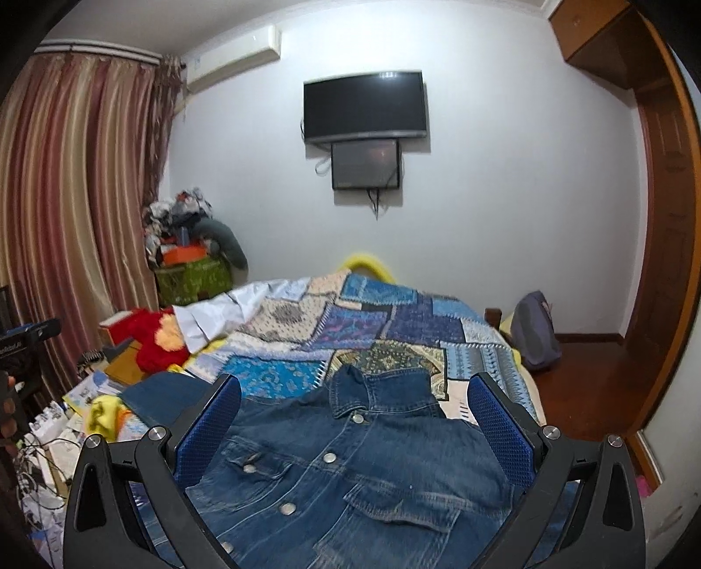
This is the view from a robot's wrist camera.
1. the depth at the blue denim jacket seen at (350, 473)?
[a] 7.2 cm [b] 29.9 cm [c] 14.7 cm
[b]
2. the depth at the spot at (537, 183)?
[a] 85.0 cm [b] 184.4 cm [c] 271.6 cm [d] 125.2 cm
[d]
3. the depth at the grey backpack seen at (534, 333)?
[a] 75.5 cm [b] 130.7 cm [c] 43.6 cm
[b]
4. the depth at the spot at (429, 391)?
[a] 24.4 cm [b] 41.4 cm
[b]
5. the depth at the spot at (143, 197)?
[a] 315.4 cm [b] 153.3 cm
[b]
